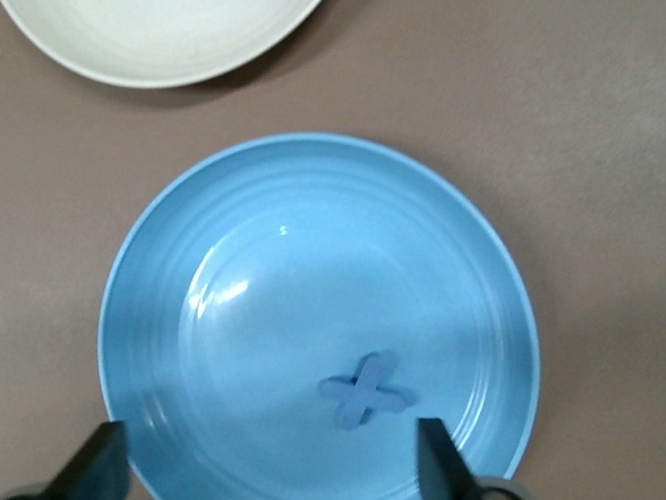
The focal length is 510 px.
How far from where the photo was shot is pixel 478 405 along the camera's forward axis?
0.226 metres

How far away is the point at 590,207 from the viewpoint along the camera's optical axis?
0.752ft

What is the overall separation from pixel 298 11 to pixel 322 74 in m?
0.031

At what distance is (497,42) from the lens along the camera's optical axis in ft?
0.759

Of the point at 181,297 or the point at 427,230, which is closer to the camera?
the point at 427,230

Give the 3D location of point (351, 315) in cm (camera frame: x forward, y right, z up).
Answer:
(24.2, 0.9, -3.1)

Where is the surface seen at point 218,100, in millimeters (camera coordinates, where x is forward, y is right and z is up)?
(254, -58, 75)

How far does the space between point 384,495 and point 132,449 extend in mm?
121

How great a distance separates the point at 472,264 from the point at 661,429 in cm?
11.0

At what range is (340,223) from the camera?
240 mm

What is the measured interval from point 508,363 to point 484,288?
0.033m

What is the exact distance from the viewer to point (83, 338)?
0.893 feet

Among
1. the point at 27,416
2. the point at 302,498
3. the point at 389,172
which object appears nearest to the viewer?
the point at 389,172

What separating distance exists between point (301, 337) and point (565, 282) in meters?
0.122

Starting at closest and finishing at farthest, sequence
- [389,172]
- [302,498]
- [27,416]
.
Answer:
[389,172]
[302,498]
[27,416]

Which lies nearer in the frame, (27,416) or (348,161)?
(348,161)

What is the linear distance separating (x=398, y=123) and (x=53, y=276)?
20.2cm

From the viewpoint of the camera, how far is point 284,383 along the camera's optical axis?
0.249 m

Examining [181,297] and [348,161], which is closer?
[348,161]

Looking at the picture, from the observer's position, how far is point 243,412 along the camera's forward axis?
0.253 m

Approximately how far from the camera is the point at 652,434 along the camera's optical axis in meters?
0.230

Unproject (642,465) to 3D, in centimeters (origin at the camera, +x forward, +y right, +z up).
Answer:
(23.1, 13.6, -9.5)

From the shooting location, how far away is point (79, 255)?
27.0cm
